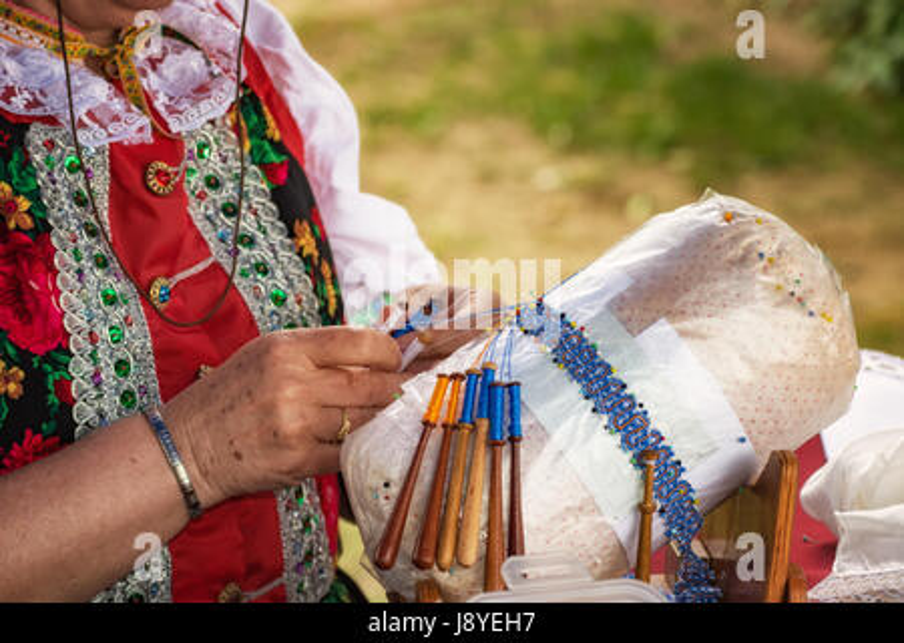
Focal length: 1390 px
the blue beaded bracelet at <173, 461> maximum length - 6.9 cm.
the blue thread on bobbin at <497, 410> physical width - 0.8 cm.
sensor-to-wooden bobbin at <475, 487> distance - 73.3 cm.
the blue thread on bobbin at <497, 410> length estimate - 3.1 cm.
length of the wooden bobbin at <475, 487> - 10.7 cm.
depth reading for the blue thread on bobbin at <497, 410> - 74.3 cm.
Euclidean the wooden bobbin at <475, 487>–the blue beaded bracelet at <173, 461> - 18.6 cm.
